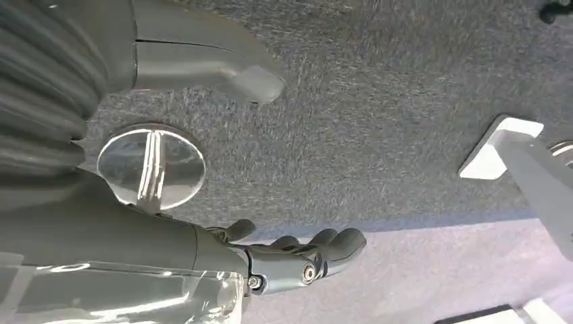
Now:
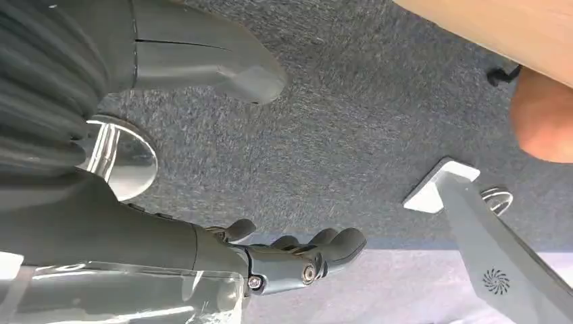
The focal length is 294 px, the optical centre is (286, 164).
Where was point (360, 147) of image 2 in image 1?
[405, 118]
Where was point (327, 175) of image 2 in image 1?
[374, 153]
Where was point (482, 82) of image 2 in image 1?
[534, 21]
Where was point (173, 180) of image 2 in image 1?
[222, 180]
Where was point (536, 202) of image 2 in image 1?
out of view
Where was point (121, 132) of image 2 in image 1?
[167, 137]
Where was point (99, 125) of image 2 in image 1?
[147, 133]
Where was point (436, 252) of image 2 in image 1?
[503, 223]
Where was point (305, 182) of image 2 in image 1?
[352, 164]
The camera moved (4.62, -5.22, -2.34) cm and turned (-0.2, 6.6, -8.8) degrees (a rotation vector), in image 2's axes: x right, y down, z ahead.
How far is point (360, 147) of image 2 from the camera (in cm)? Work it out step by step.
Match in image 1: (405, 118)
Lens distortion: small
With the camera's turn undone = (405, 118) rotated by (0.2, -6.6, 8.8) degrees = (373, 134)
Parallax in x = 373 - 360 = 13 px
Pixels from centre = 373 - 286 = 87 px
Depth = (focal length * move right - pixels from centre * move ahead) / parallax = (294 * 4.62 - 87 * (-2.34)) / 13 = (1358.28 - (-203.58)) / 13 = 1561.86 / 13 = 120.1 cm
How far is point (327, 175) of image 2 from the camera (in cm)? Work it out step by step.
Match in image 1: (374, 153)
Lens distortion: small
With the camera's turn undone = (374, 153) rotated by (0.2, -6.6, 8.8) degrees = (339, 163)
Parallax in x = 339 - 327 = 12 px
Pixels from centre = 339 - 286 = 53 px
Depth = (focal length * move right - pixels from centre * move ahead) / parallax = (294 * 4.62 - 53 * (-2.34)) / 12 = (1358.28 - (-124.02)) / 12 = 1482.3 / 12 = 123.5 cm
